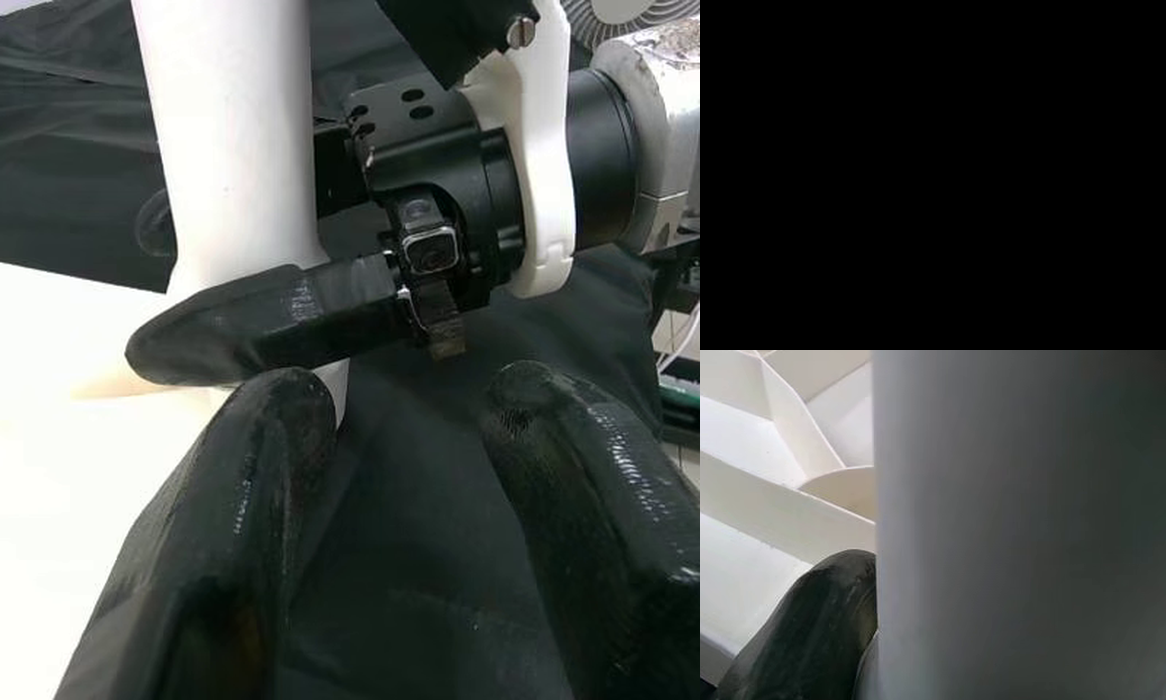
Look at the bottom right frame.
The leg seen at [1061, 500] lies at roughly 1.8 inches from the camera.
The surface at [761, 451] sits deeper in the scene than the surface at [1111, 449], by 5.3 inches.
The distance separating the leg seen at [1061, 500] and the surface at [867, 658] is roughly 1.6 inches.
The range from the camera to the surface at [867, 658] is 2.7 inches.
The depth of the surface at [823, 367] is 8.3 inches.
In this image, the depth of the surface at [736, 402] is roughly 7.8 inches.
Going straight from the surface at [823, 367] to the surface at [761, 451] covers 2.3 inches.
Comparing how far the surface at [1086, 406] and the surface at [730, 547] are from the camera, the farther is the surface at [730, 547].
